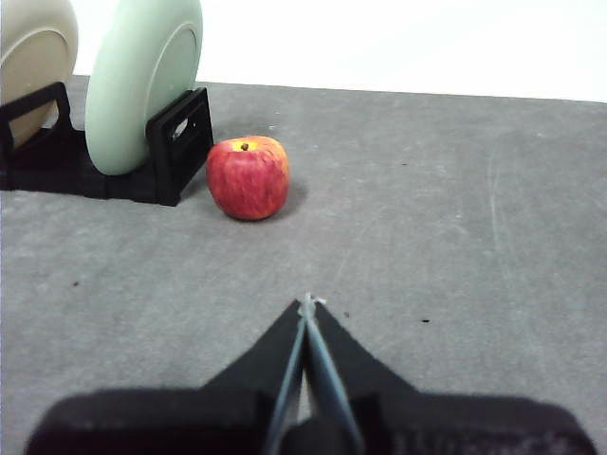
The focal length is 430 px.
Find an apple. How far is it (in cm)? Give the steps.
Pixel: (248, 176)
Edges: (247, 136), (247, 220)
Size in the image = 220 - 136 = 84 px
Actual size ≈ 7.4 cm
Distance from the camera = focal length · actual size / size in the image = 430 · 7.4 / 84 = 37.9 cm
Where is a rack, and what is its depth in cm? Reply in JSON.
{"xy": [175, 146], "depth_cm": 39.7}
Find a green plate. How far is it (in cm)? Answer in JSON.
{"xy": [143, 80], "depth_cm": 33.2}
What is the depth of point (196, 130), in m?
0.441
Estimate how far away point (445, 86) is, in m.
0.689
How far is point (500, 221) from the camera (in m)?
0.385
